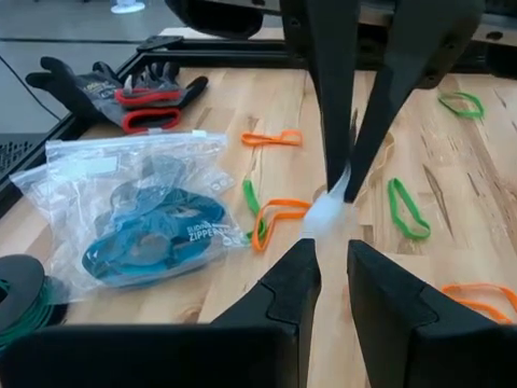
- distance, fingertips to the spool seen at [3, 306]: 25.2 centimetres.
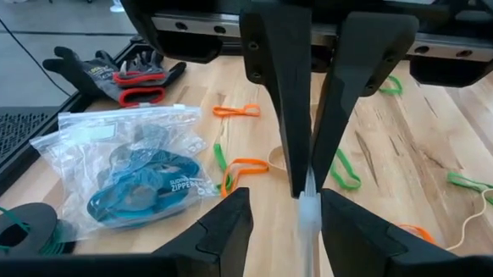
- distance, fingertips to the spool seen at [25, 244]: 25.2 centimetres.
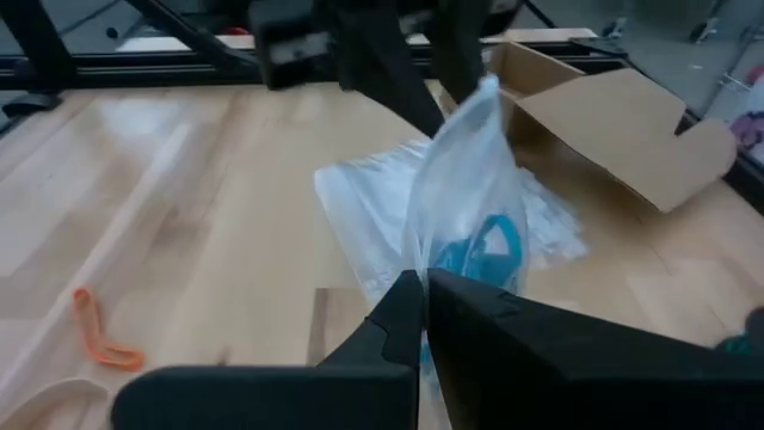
- distance, fingertips to the cardboard box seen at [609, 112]: 32.8 centimetres.
